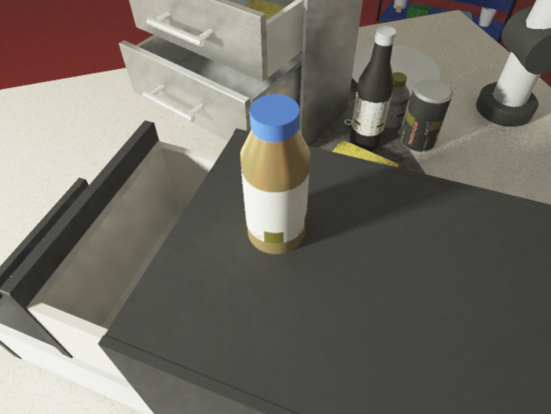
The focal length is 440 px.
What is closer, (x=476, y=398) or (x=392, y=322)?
(x=476, y=398)

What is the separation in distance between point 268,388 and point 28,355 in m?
0.411

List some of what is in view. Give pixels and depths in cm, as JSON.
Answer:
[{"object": "bottle", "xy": [374, 93], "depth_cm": 73.3}, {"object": "can", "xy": [425, 114], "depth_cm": 76.3}]

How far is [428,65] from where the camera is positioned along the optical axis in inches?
39.01

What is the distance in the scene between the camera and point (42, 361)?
0.541m

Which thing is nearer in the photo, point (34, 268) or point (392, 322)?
point (392, 322)

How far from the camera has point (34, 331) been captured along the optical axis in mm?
584

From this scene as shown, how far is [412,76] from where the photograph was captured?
97.9 cm

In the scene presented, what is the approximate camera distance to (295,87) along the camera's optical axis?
2.324 feet

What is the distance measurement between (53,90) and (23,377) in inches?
25.43

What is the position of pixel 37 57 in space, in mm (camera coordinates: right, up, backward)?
(-1313, 823, -2362)

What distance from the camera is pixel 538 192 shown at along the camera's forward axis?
30.29 inches

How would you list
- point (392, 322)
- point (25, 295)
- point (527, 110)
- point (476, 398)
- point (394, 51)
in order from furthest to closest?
point (394, 51) → point (527, 110) → point (25, 295) → point (392, 322) → point (476, 398)

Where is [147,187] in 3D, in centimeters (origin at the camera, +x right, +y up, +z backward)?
(-13.8, 2.1, -47.1)

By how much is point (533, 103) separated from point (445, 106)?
24.7 cm

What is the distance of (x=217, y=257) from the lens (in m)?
0.345

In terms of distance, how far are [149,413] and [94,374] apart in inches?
3.97

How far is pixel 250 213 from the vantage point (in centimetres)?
32.1
